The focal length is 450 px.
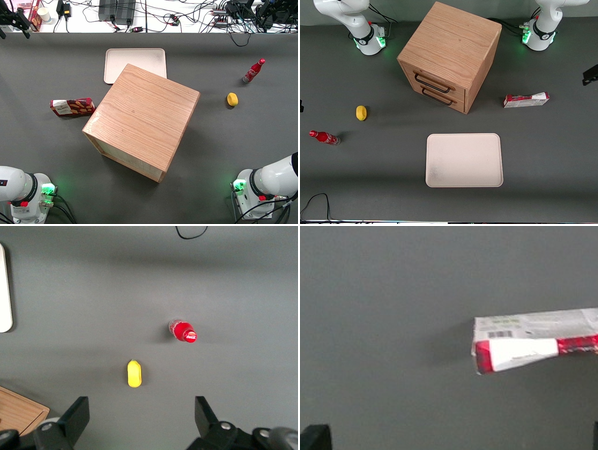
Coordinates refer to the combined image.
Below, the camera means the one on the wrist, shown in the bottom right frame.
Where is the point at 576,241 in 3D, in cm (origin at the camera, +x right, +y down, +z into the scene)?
(16.3, -12.3, 55.0)

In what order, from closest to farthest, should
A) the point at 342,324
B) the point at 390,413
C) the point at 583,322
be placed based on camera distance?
the point at 583,322 → the point at 342,324 → the point at 390,413

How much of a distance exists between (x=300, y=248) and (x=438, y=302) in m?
0.19

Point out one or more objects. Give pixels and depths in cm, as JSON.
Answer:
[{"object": "red cookie box", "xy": [567, 338], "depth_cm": 49.2}]

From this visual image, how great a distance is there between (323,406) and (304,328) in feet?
0.38

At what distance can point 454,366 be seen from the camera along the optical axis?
62.4 centimetres

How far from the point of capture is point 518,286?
0.58 metres

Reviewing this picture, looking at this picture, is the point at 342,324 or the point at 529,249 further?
the point at 342,324

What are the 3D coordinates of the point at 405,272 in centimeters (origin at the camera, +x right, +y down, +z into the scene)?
(-5.5, -8.5, 58.4)

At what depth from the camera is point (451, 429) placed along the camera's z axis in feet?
2.16

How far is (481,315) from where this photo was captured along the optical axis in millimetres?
595

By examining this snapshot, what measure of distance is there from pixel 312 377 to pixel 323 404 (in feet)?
0.14

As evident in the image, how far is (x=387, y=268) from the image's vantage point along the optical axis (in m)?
0.58

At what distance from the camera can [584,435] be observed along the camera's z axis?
644 millimetres

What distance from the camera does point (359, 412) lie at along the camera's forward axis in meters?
0.66

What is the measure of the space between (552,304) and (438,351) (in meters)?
0.17

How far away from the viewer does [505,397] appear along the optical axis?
0.63m

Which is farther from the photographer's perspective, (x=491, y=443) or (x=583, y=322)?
(x=491, y=443)
